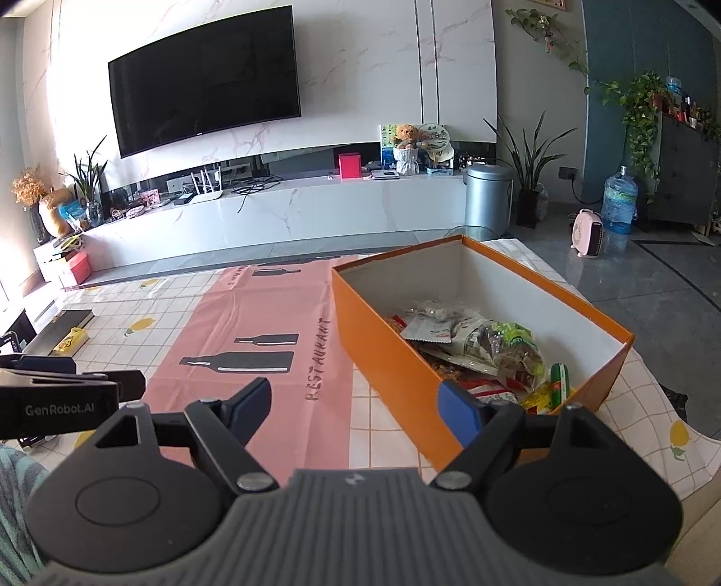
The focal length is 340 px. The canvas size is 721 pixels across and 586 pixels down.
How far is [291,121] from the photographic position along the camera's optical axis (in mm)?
1725

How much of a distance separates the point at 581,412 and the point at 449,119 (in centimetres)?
209.2

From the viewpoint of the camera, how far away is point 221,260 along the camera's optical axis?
173.6 cm

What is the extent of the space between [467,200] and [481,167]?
0.199 meters

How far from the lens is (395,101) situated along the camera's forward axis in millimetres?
1695

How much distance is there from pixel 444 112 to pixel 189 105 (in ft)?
4.917

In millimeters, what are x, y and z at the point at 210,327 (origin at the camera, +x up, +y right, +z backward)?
(-39, -240, -519)

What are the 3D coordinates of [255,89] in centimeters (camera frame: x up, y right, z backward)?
(116.9, -55.2, -152.4)

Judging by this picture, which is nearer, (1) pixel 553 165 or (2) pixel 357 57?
(2) pixel 357 57

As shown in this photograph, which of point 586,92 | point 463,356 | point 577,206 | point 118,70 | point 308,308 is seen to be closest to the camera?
point 463,356

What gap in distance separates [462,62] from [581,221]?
1148mm

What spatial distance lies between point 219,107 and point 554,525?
2.060m

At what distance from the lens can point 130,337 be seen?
50.6 cm

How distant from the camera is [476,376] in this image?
369mm

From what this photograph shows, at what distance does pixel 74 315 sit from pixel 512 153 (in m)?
2.225

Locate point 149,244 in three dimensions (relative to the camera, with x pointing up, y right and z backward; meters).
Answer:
(0.360, -1.274, -1.787)

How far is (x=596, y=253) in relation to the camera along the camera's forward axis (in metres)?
1.477

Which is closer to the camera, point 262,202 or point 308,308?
point 308,308

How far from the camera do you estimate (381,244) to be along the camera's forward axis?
5.745 ft

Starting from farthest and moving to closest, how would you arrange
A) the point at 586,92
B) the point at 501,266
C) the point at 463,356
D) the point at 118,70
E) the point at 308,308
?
1. the point at 586,92
2. the point at 118,70
3. the point at 308,308
4. the point at 501,266
5. the point at 463,356

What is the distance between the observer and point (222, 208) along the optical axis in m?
1.731

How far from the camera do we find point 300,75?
5.144 ft

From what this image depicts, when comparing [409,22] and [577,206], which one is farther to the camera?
[577,206]
